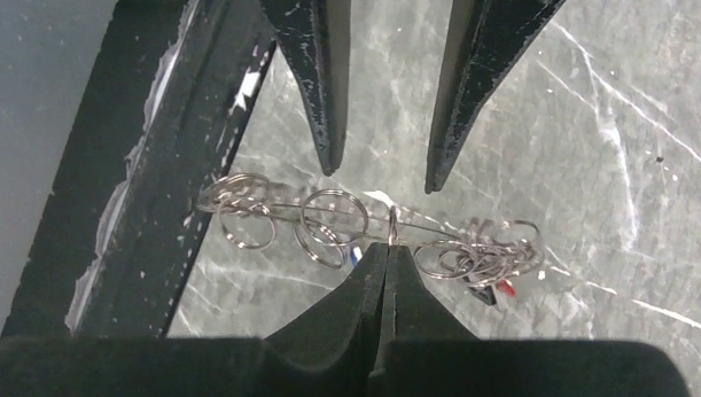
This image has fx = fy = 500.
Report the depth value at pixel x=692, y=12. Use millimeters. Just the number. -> 348
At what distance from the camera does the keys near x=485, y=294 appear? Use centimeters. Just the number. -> 38.2
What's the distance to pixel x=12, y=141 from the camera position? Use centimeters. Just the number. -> 40.6
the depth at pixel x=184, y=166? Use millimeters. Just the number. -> 396
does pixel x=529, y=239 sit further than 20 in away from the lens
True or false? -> false
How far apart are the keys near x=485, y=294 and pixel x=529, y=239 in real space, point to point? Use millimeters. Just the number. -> 55
